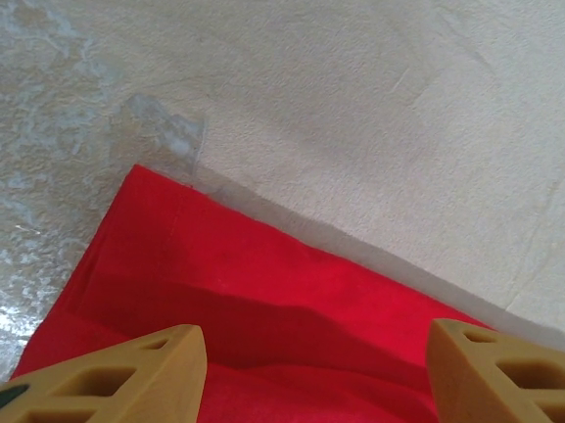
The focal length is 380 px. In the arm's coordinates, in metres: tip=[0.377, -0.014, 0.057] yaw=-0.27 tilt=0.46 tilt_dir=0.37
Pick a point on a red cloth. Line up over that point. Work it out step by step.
Red cloth: at (316, 339)
Spot straight below the gripper: (282, 297)
Offset right in the picture: about 0.012 m
Offset up in the picture: about -0.016 m
Picture right, in the arm's axes = (cos(yaw), sin(yaw)) = (cos(-0.27), sin(-0.27)) = (0.964, -0.267)
Picture up, in the arm's axes = (-sin(yaw), cos(yaw)) = (0.267, 0.964)
Move = offset right * picture right + offset up * picture up = 0.012 * (0.964, -0.267) + (-0.016) * (0.267, 0.964) = (0.007, -0.019) m
Target = tip + move = (0.377, -0.014) + (0.007, -0.019) = (0.384, -0.033) m
Distance to move = sqrt(0.007^2 + (-0.019)^2) = 0.02025 m
Lined up before moving (within 0.02 m)? 0.02025 >= 0.02, so no
